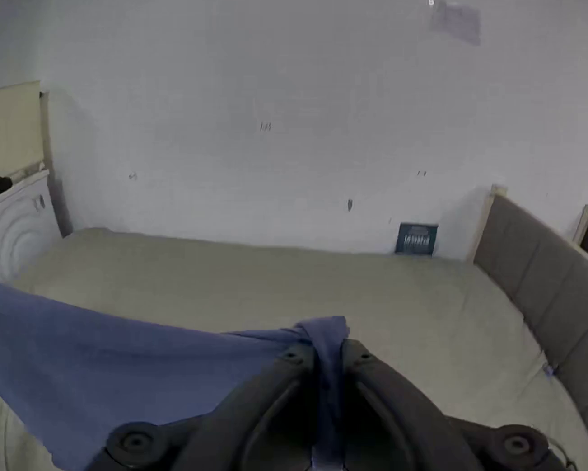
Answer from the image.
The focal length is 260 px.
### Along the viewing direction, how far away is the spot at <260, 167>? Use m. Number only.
0.961

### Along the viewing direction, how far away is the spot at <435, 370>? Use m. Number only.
0.492

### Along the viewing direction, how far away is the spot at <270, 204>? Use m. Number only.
1.022

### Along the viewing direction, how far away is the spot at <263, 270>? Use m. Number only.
0.905

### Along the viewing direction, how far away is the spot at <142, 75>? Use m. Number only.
0.829

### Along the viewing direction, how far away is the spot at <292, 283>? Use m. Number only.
0.837

